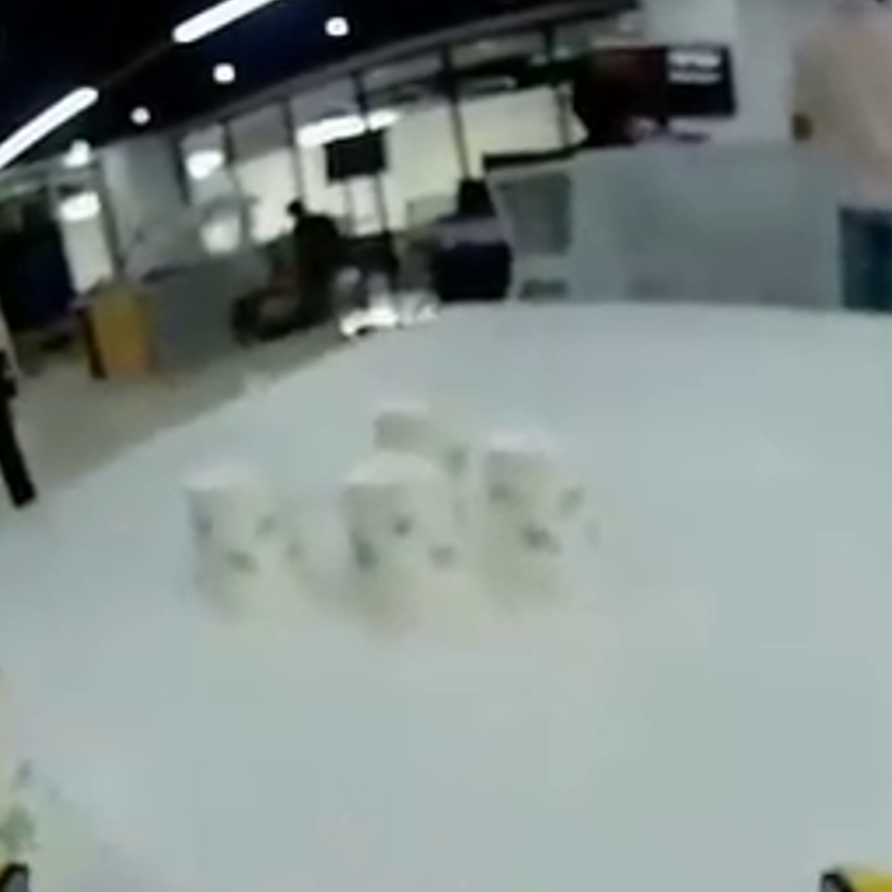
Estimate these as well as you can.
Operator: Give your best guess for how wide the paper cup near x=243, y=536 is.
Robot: 6 centimetres
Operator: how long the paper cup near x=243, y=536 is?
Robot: 8 centimetres
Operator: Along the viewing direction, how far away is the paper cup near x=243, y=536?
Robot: 40 centimetres
